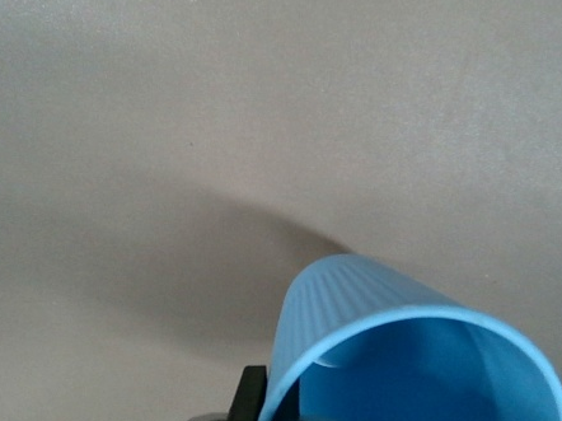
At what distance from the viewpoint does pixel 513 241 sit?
236mm

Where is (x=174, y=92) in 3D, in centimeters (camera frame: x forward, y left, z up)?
(21.7, 4.6, 5.1)

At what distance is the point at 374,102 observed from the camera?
220 mm

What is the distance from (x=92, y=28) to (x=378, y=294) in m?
0.161

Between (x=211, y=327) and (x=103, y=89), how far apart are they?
0.393 ft

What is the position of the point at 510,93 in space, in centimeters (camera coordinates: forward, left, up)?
(22.1, -10.4, 5.3)

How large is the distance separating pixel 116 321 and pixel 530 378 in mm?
183

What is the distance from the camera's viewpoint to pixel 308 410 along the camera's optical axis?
198 mm

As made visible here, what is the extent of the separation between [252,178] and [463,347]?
114mm

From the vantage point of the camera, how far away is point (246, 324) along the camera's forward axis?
0.241 metres

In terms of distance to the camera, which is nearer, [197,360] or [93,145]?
[93,145]

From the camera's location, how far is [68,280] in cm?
23.4

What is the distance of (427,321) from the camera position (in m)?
0.211

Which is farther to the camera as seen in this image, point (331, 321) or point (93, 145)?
point (93, 145)

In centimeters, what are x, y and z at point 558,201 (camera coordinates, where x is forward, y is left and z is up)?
(23.3, -13.5, 0.4)

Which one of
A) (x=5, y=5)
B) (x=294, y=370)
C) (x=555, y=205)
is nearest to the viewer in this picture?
(x=294, y=370)

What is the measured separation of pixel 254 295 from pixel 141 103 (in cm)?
10.2

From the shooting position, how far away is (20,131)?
0.219 m

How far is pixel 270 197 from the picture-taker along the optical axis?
228mm

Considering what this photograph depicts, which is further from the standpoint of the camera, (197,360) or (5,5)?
(197,360)

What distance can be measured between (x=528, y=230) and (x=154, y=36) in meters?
0.194

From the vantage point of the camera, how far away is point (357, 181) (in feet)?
0.746

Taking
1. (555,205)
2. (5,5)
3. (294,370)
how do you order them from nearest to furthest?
(294,370), (5,5), (555,205)
